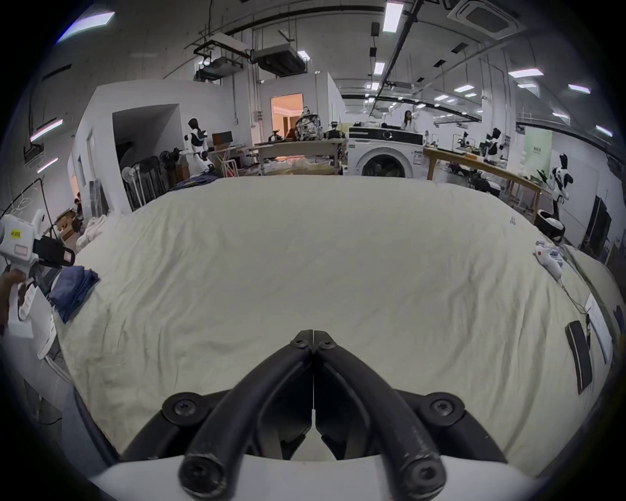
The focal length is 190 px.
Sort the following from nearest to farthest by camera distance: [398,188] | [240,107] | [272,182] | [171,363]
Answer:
[171,363], [398,188], [272,182], [240,107]

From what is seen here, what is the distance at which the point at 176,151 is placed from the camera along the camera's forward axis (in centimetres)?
305.5

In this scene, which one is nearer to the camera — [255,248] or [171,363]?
[171,363]

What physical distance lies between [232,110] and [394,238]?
6808 mm

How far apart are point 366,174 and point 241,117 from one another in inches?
225.00

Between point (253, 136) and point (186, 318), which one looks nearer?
point (186, 318)

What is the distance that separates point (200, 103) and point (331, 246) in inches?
241.46

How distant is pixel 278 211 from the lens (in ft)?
1.688

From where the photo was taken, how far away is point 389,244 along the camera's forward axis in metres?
0.357

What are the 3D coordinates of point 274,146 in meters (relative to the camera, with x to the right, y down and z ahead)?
(-0.336, -0.912, 1.448)

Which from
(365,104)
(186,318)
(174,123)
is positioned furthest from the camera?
(365,104)

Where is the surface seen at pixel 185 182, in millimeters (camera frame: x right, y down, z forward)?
(-793, -422, 924)

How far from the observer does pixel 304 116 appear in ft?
4.574

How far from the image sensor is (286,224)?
443 millimetres

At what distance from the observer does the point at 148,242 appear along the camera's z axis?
0.401 meters

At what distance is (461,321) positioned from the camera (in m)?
0.196

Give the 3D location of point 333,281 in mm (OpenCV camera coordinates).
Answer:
(31, 49, 284)

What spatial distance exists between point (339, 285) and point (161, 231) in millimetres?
555

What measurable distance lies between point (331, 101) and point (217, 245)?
270.30 inches

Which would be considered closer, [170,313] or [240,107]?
[170,313]

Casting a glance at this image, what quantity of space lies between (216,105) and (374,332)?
21.960ft

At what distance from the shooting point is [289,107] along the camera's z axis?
5185 millimetres

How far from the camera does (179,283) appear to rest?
0.284 metres
